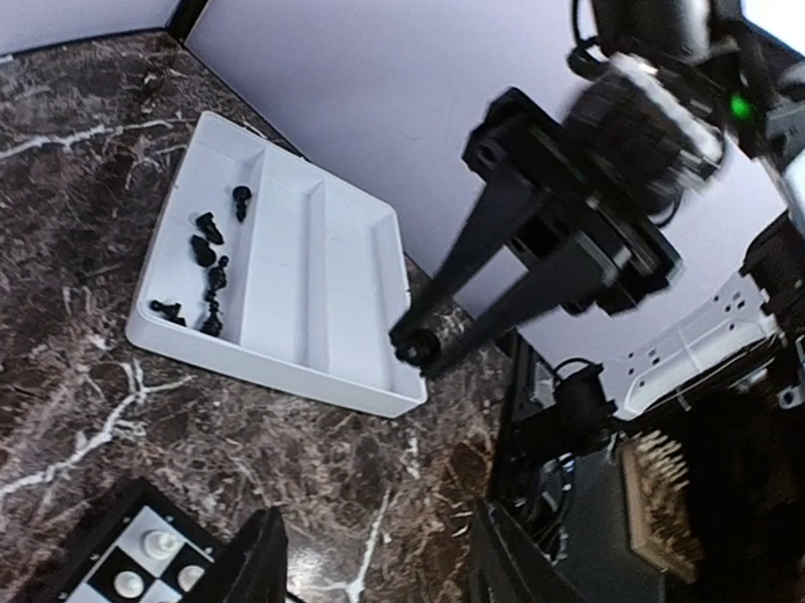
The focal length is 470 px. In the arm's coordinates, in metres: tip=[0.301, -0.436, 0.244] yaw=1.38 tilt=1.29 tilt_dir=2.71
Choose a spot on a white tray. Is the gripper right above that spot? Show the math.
White tray: pixel (314, 296)
Going straight down, the gripper lands at: (150, 582)
Error right in the image ≈ 0.092 m
Error up in the image ≈ 0.281 m
Image right, in the arm's axes = (cos(yaw), sin(yaw)) = (cos(1.38), sin(1.38)) = (0.190, 0.982)
Image up, in the arm's axes = (-sin(yaw), cos(yaw)) = (-0.982, 0.190)
Move = error right × image right + error up × image up = 0.092 × (0.190, 0.982) + 0.281 × (-0.982, 0.190) = (-0.258, 0.144) m
New position = tip + move = (0.301, -0.436) + (-0.258, 0.144) = (0.043, -0.292) m
Distance to move = √((-0.258)² + 0.144²) = 0.295 m
Lined up (within 0.02 m)? 0.295 ≥ 0.02, so no
